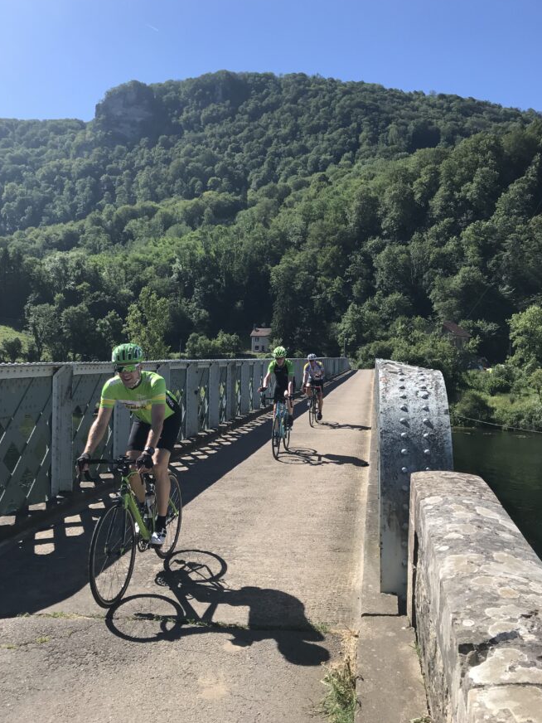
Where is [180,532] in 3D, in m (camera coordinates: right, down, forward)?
(-0.82, 1.54, 5.28)

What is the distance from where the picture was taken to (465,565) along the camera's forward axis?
6.08 feet

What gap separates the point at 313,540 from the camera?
16.8 feet

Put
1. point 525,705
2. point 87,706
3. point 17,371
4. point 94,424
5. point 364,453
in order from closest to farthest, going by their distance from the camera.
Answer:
1. point 525,705
2. point 87,706
3. point 94,424
4. point 17,371
5. point 364,453

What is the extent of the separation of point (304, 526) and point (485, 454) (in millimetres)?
44911

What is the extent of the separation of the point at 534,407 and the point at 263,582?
63841 mm

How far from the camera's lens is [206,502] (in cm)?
630

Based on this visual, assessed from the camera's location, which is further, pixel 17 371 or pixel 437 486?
pixel 17 371

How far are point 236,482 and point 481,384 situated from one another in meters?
72.0

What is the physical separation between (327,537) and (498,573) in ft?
11.7

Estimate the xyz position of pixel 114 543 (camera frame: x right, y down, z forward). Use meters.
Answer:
(-1.05, 1.22, 3.94)

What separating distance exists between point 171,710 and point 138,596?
133 centimetres

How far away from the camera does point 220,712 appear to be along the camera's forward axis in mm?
2573

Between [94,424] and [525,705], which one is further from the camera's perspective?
[94,424]

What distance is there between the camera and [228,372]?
484 inches

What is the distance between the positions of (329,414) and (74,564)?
11.7 m

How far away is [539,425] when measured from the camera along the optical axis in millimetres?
59545

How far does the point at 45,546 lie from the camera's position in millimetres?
4763

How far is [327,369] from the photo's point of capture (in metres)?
35.0

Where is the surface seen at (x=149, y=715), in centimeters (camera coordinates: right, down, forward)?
(-53, 153, 254)

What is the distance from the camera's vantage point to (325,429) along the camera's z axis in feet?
41.3

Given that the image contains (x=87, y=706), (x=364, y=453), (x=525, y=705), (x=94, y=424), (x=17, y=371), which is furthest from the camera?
(x=364, y=453)

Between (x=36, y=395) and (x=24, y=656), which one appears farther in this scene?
(x=36, y=395)
